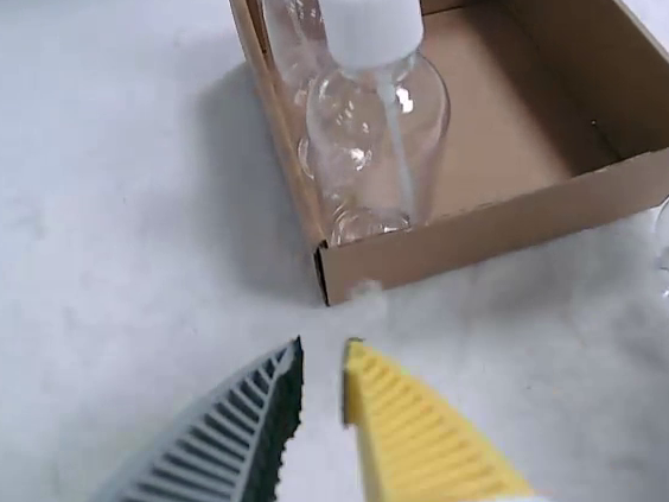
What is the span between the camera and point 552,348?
0.244m

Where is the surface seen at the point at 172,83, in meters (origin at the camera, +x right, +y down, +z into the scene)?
(-0.099, -0.102, 0.329)

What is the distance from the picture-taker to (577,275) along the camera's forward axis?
0.259 m

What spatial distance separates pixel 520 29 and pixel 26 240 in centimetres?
32.5

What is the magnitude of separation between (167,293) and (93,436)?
0.070m

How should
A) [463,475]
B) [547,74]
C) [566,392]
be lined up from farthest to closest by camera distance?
[547,74] > [566,392] > [463,475]

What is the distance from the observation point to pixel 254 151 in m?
0.305

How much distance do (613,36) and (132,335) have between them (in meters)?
0.285

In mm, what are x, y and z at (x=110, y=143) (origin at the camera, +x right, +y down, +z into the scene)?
(-128, -62, 311)

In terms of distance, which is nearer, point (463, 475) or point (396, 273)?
point (463, 475)

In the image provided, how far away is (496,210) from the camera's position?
22.7 centimetres

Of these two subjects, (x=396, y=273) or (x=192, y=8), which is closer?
(x=396, y=273)

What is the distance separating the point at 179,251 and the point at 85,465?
10.5cm

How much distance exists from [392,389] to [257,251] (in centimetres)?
17.5

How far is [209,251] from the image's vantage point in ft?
0.906

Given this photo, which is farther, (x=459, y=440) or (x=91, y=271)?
(x=91, y=271)

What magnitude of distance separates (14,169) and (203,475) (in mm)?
289

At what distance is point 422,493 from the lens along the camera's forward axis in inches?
3.32

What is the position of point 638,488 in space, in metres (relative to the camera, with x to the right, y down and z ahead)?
(0.123, 0.096, 0.216)

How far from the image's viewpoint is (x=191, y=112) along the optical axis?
318 millimetres

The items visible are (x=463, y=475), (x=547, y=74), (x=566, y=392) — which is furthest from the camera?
(x=547, y=74)

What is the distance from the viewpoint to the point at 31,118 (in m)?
0.326

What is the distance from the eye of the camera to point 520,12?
0.346 m
